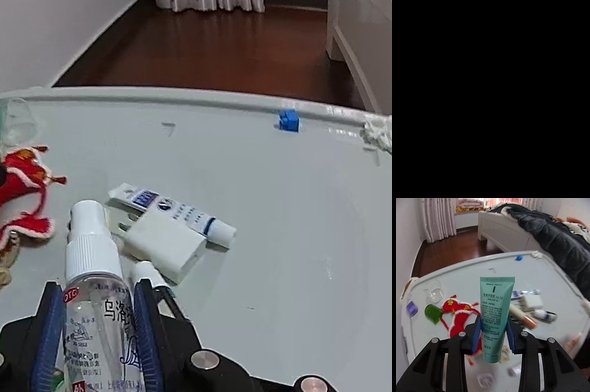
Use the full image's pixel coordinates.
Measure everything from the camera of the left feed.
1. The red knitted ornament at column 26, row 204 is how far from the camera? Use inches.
12.9 in
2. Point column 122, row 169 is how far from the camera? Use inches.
13.9 in
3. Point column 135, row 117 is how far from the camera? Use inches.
16.3 in
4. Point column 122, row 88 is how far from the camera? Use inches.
17.8 in
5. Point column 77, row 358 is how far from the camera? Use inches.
3.9 in
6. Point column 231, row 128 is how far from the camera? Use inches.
15.3 in
